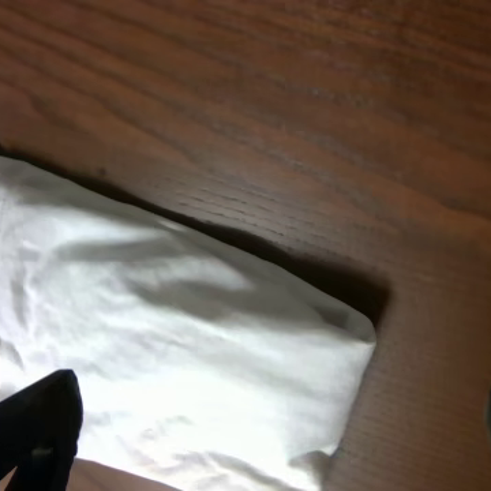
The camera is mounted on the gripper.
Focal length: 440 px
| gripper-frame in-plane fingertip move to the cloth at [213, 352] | 36 mm left / 78 mm down |
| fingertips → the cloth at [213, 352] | 145 mm |
